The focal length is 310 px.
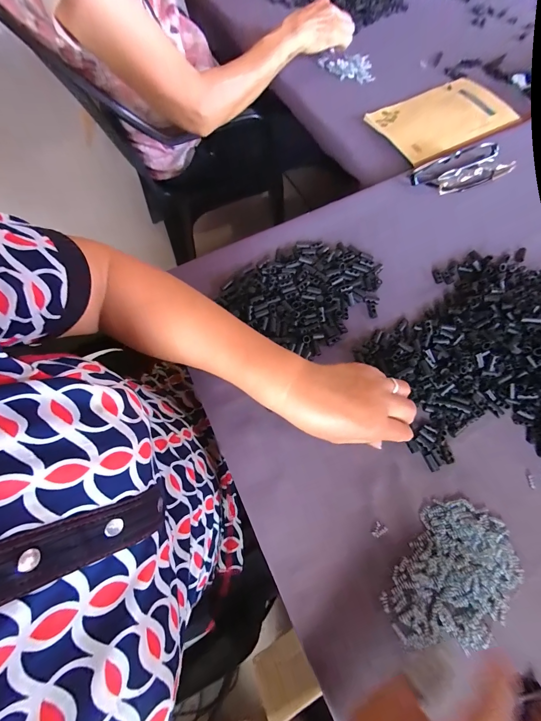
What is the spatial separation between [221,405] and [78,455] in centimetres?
18.2

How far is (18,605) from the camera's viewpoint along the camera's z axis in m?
0.149

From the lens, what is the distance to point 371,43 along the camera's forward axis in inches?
24.47

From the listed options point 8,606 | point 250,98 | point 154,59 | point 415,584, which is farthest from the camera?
point 250,98

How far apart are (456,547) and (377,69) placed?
80.1 centimetres

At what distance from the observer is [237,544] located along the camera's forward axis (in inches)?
14.67

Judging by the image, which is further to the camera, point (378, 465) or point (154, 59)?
point (154, 59)

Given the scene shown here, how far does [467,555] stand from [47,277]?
16.84 inches

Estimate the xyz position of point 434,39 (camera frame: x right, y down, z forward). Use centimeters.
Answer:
(32.4, -63.6, 60.7)

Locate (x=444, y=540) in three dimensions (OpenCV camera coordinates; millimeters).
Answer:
(169, 175, 298)

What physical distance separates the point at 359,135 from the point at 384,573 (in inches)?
26.14

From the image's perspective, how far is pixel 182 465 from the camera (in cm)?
30.0

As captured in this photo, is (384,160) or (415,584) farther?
(384,160)

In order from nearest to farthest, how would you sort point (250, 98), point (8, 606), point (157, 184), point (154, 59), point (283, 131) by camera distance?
point (8, 606) < point (154, 59) < point (250, 98) < point (283, 131) < point (157, 184)

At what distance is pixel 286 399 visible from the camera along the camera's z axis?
28.0 cm

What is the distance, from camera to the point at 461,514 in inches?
12.10

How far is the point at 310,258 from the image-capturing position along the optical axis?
0.404m

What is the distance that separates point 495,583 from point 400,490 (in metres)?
0.111

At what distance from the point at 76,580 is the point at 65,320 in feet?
0.569

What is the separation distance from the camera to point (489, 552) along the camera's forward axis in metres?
0.292

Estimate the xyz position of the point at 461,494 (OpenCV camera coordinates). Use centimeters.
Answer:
(19.7, 13.9, 31.7)

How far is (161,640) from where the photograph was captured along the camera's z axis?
19.8 centimetres

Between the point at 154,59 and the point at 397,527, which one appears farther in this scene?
the point at 154,59
